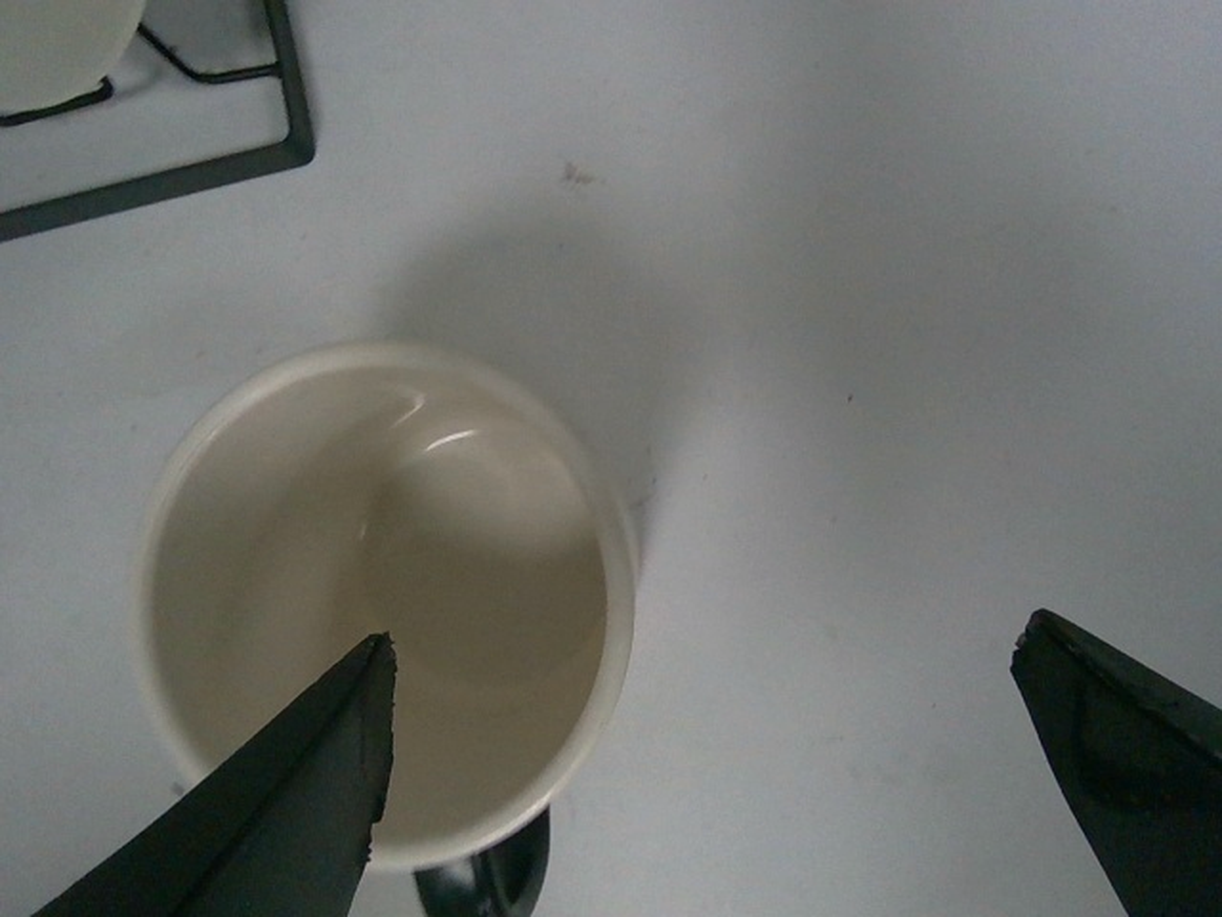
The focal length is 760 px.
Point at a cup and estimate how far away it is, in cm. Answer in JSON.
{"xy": [371, 488], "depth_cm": 21.9}
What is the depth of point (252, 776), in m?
0.071
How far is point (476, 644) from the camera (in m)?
0.219
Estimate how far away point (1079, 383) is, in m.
0.208
